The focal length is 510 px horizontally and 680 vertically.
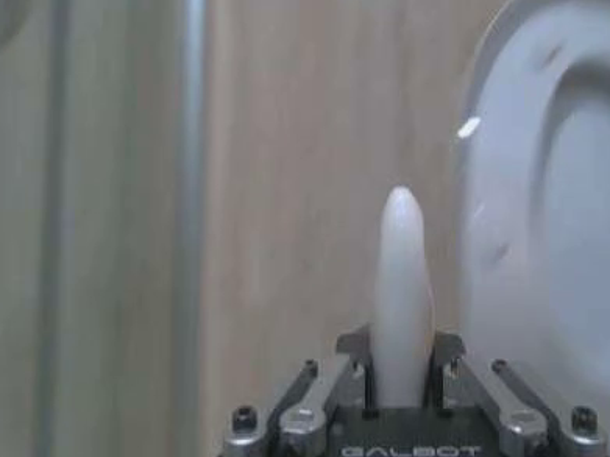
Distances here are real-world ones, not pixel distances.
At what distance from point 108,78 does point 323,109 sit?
34.5 centimetres

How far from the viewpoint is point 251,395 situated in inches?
36.80

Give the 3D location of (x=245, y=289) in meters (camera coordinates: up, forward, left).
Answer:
(-0.080, 0.939, 0.102)

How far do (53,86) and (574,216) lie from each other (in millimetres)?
737

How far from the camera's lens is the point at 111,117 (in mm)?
827

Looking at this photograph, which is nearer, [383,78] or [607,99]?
[607,99]

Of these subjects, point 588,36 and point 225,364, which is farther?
point 225,364

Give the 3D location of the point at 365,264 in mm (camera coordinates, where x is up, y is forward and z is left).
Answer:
(-47, 902, -109)

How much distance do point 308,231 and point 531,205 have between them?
1.469 feet

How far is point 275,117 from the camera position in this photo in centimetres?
93.0

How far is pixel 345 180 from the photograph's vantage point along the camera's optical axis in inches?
35.93

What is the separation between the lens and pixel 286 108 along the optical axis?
0.93 m

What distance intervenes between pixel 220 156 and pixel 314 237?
0.20m

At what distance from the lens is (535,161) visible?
0.56 metres

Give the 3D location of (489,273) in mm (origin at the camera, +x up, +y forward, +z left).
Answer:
(-38, 538, -201)

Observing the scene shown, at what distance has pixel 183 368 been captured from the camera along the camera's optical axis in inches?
36.22

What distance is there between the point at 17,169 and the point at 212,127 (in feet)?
0.98

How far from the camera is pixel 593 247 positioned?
586 millimetres

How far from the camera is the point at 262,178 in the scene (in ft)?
3.06

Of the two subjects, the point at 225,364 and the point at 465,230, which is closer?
the point at 465,230

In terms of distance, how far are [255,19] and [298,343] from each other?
447 millimetres
